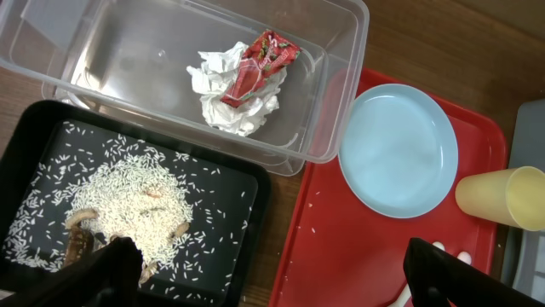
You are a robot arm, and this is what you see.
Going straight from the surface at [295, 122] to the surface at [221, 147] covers 10.4 centimetres.
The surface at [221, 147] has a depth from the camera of 34.5 centimetres.
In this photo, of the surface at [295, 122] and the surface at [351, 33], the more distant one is the surface at [295, 122].
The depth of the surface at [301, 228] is 35.5 centimetres.
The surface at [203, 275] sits 32.4 centimetres from the camera.
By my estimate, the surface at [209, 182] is 33.9 centimetres from the camera.
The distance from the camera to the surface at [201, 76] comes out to 31.4 centimetres.
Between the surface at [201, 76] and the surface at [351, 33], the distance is 17.8 centimetres.
